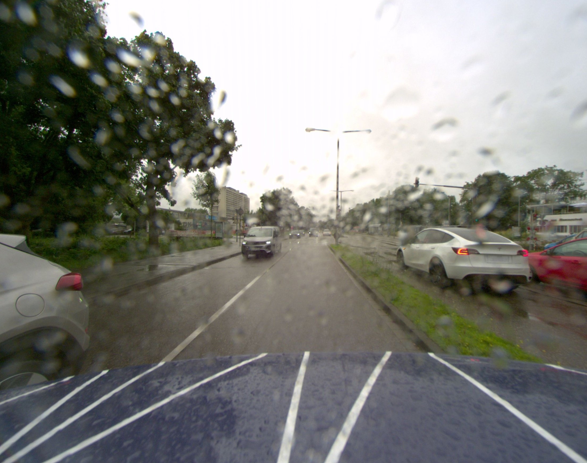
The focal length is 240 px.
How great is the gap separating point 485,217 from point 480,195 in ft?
21.5

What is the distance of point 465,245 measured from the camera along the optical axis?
17.9 ft

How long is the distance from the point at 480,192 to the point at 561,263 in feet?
248

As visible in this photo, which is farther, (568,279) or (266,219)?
(266,219)

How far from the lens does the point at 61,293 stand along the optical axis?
7.41 ft

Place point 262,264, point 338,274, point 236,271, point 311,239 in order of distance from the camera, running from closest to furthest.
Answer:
1. point 338,274
2. point 236,271
3. point 262,264
4. point 311,239

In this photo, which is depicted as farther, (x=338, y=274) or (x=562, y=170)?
(x=562, y=170)

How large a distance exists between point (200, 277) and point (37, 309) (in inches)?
285

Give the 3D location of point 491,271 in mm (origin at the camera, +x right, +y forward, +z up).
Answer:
(4191, 4882, -849)

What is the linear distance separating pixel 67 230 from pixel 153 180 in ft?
74.2

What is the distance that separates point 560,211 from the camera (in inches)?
2114

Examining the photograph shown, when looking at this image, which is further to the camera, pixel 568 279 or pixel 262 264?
pixel 262 264

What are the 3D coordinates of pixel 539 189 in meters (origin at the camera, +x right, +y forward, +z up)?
(68.22, 63.26, 11.69)

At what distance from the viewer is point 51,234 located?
26752mm

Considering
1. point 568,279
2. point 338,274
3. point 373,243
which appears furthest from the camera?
point 373,243

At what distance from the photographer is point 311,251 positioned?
18670mm

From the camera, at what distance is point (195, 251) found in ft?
57.5

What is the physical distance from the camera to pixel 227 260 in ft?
45.3

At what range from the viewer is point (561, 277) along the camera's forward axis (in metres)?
5.51

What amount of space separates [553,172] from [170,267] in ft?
293

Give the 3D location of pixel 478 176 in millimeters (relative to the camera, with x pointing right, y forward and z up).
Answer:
(52965, 66168, 15714)

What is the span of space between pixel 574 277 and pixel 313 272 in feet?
22.9

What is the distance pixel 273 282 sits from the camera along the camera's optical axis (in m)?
7.77
